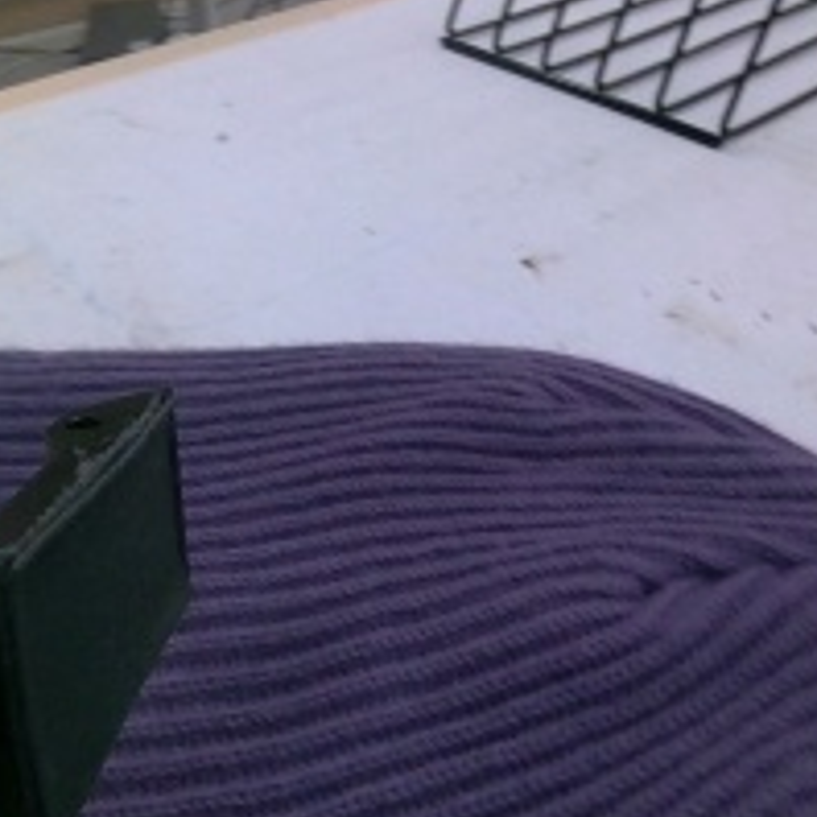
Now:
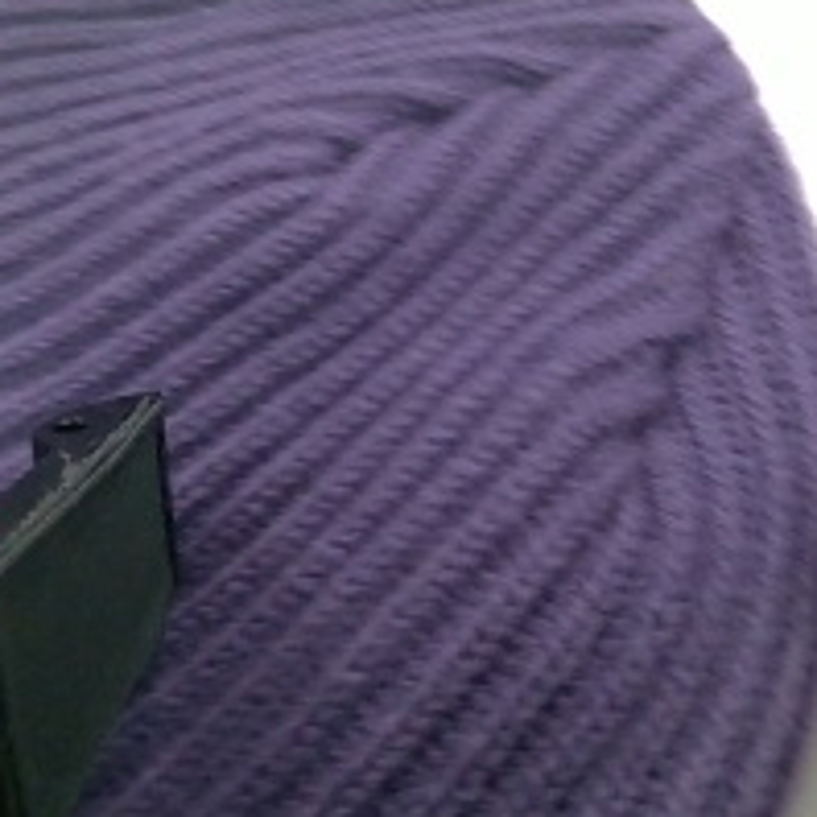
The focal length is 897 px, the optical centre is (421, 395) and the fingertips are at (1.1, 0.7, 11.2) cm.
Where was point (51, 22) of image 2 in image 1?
[458, 451]
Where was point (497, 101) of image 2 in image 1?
[758, 574]
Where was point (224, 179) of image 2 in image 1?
[567, 589]
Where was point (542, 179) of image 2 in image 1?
[785, 639]
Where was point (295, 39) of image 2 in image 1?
[616, 495]
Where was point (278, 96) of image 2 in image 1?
[606, 538]
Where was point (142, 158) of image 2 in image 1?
[510, 560]
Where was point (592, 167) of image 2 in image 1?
out of view
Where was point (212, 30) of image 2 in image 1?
[562, 478]
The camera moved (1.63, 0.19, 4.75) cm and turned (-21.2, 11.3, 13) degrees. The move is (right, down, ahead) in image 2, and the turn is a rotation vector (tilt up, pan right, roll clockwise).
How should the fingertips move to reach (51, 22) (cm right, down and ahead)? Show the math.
Same point in image 1: (458, 451)
Lens distortion: small
Without the rotation = (458, 451) rotated by (21.2, -11.3, -13) degrees = (250, 121)
Shift in x = 250 - 51 = 199 px
Pixels from centre = 250 - 421 = -171 px
Depth = (focal length × move right - pixels from centre × move ahead) / shift = (897 × 1.63 - (-171) × 4.75) / 199 = (1462.11 - (-812.25)) / 199 = 2274.36 / 199 = 11.4 cm
Right of the camera = (x - centre x) × depth / focal length = (51 - 421) × 11.4 / 897 = -4.7 cm
Down from the camera = (y - centre y) × depth / focal length = (22 - 395) × 11.4 / 897 = -4.7 cm
Offset = (right, down, depth) - fingertips = (-4.7, -4.7, 11.4) - (1.1, 0.7, 11.2) = (-5.8, -5.4, 0.2) cm
Would closing now pinch that exact spot? no
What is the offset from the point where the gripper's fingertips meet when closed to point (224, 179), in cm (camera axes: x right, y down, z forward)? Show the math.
Same point in image 1: (567, 589)
Lens distortion: small
Without the rotation = (567, 589) rotated by (21.2, -11.3, -13) degrees = (389, 237)
Shift in x = 389 - 224 = 165 px
Pixels from centre = 389 - 421 = -32 px
Depth = (focal length × move right - pixels from centre × move ahead) / shift = (897 × 1.63 - (-32) × 4.75) / 165 = (1462.11 - (-152)) / 165 = 1614.11 / 165 = 9.8 cm
Right of the camera = (x - centre x) × depth / focal length = (224 - 421) × 9.8 / 897 = -2.2 cm
Down from the camera = (y - centre y) × depth / focal length = (179 - 395) × 9.8 / 897 = -2.4 cm
Offset = (right, down, depth) - fingertips = (-2.2, -2.4, 9.8) - (1.1, 0.7, 11.2) = (-3.3, -3.1, -1.4) cm
Would closing now pinch that exact spot? no
